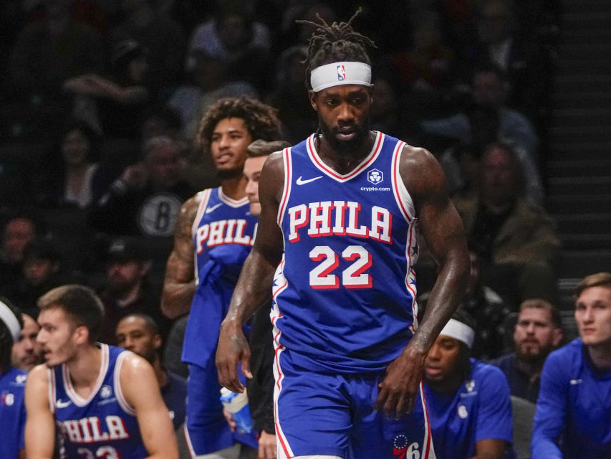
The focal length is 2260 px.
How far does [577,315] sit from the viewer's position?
35.2 ft

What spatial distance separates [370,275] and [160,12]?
15.6m

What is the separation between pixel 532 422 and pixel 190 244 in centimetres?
231

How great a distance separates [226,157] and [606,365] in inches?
82.8

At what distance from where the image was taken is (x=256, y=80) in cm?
2122

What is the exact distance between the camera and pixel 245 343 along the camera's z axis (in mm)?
7731

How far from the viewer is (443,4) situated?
23014 millimetres

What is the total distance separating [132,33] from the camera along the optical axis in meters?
22.4

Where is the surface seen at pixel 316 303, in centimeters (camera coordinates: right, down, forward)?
(4, 25, 758)

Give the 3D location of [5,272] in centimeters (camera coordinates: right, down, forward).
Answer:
(-232, 33, 1744)

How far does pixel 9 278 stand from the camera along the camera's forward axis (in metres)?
17.4

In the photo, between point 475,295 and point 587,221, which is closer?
point 475,295

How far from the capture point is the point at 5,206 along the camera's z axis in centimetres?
2007

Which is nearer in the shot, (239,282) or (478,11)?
(239,282)

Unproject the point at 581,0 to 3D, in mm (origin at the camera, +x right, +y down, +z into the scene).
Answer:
(2863, -2376, 23419)

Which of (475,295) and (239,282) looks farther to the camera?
(475,295)

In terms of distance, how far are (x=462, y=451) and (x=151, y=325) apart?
3082mm

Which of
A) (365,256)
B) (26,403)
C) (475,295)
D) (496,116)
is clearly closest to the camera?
(365,256)

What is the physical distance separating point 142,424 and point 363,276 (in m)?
3.40

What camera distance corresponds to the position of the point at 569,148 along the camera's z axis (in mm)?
20841

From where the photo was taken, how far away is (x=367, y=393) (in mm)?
7488

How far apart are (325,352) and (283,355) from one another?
33cm

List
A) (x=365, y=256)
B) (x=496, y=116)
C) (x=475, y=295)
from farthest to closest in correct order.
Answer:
(x=496, y=116) → (x=475, y=295) → (x=365, y=256)
